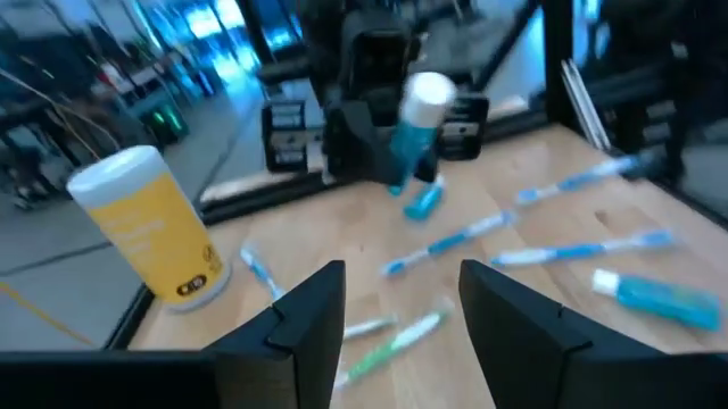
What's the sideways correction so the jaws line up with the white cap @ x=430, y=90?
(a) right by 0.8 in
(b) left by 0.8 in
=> (a) right by 0.8 in
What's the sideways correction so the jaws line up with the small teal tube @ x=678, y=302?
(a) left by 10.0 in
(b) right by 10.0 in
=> (b) right by 10.0 in
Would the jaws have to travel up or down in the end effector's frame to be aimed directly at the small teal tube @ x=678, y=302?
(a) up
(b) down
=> (b) down
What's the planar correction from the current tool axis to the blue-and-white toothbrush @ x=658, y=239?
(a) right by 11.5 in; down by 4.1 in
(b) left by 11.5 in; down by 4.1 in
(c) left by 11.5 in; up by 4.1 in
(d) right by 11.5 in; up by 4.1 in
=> (a) right by 11.5 in; down by 4.1 in
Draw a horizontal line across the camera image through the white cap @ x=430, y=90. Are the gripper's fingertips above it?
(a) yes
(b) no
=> (b) no
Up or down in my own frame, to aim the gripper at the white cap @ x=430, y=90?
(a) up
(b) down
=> (a) up
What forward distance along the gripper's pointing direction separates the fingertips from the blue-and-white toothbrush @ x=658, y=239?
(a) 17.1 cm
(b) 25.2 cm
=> (b) 25.2 cm
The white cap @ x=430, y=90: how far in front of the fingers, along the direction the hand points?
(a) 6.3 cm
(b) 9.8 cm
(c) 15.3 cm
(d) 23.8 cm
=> (b) 9.8 cm
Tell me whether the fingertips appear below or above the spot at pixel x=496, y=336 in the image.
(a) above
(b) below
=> (a) above
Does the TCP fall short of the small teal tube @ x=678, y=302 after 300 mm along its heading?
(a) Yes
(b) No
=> (b) No
